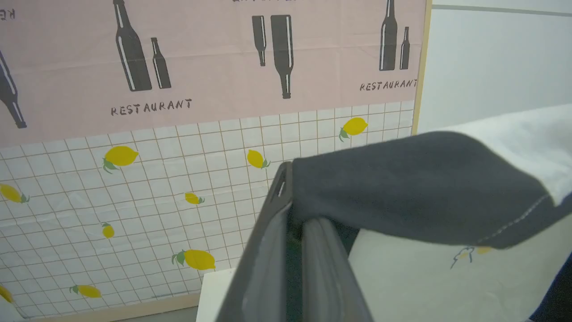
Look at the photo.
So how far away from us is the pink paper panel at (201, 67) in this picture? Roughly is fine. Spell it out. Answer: forty-eight centimetres
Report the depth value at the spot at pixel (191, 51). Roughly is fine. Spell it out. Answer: forty-seven centimetres
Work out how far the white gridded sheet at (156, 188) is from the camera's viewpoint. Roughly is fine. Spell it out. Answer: fifty-five centimetres
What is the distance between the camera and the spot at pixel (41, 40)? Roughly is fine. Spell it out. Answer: forty-one centimetres
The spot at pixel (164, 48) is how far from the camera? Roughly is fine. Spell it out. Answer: forty-six centimetres
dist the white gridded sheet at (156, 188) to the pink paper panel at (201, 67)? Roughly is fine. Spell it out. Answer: thirty-two centimetres
